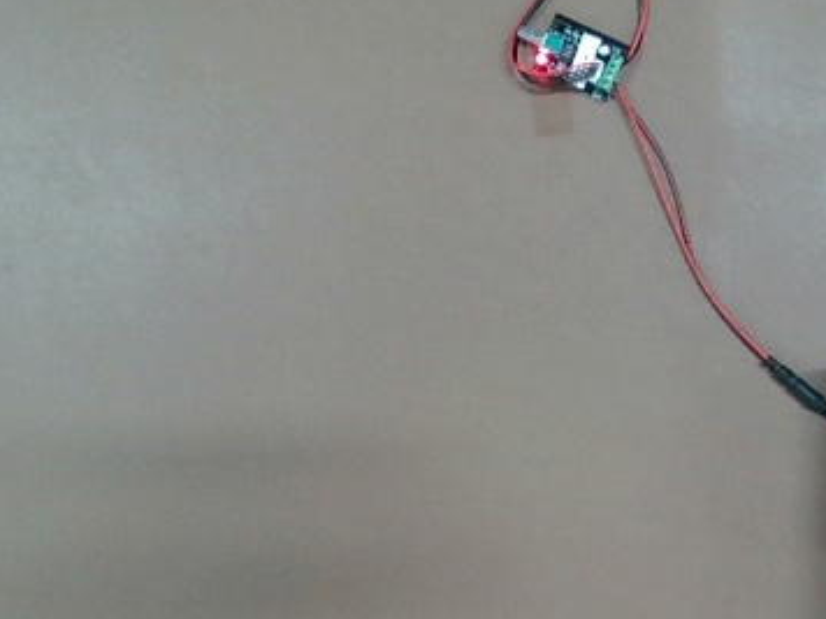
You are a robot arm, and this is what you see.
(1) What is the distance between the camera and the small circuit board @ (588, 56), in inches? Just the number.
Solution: 20.8
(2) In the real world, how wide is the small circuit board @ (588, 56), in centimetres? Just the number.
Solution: 3.3
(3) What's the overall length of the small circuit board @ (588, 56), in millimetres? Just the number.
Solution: 49
